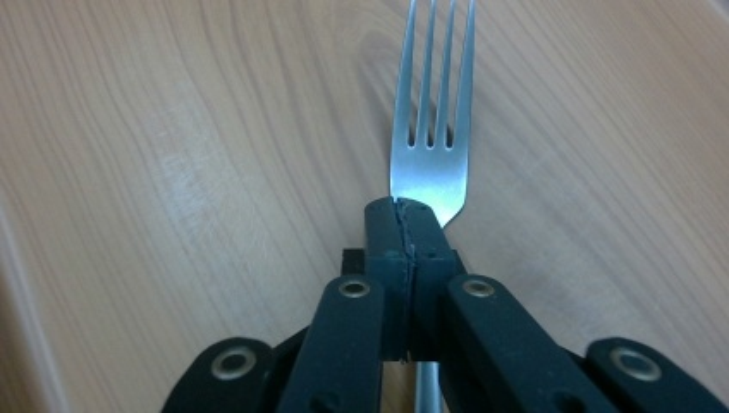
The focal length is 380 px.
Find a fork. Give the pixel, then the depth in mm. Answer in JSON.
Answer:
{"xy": [430, 171], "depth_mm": 109}

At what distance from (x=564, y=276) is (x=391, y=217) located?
60mm

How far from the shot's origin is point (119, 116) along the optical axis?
128 millimetres

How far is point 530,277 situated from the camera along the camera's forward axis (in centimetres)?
11.1

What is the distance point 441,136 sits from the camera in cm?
12.2

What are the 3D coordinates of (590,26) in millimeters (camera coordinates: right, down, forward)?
(79, -63, 129)

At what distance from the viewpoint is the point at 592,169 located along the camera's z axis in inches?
4.64

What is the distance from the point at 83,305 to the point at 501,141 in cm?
14.1

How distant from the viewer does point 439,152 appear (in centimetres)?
12.0

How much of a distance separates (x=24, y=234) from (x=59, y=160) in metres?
0.026

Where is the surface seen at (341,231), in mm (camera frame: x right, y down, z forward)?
(-7, 8, 117)

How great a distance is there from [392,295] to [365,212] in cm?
3.3

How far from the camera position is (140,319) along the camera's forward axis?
113 millimetres

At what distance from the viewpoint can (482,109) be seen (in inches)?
4.87

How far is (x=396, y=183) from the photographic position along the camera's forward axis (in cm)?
11.4
